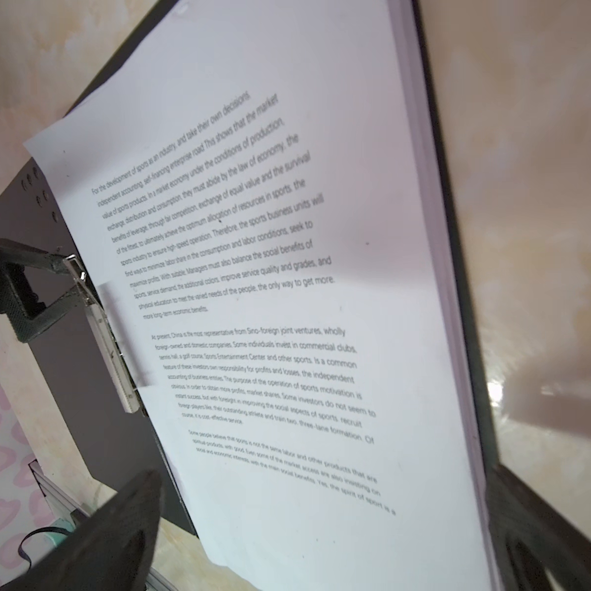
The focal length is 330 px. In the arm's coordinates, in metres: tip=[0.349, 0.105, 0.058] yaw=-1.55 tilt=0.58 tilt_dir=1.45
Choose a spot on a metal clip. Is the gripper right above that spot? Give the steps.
Metal clip: at (109, 348)
Going straight down, the gripper lands at: (378, 398)
Error right in the image ≈ -0.204 m
Error up in the image ≈ -0.041 m (as if seen from straight overhead; perspective puts the point's pixel above the landing spot)
Image right, in the arm's axes = (cos(yaw), sin(yaw)) = (cos(-1.55), sin(-1.55)) = (0.021, -1.000)
Image up, in the arm's axes = (-sin(yaw), cos(yaw)) = (1.000, 0.021)
Move = error right · image right + error up · image up = -0.204 · (0.021, -1.000) + (-0.041) · (1.000, 0.021) = (-0.045, 0.203) m
New position = tip + move = (0.349, 0.105) + (-0.045, 0.203) = (0.304, 0.308) m
Length of the move = √((-0.045)² + 0.203²) = 0.208 m
Lined up (within 0.02 m)? 0.208 ≥ 0.02, so no
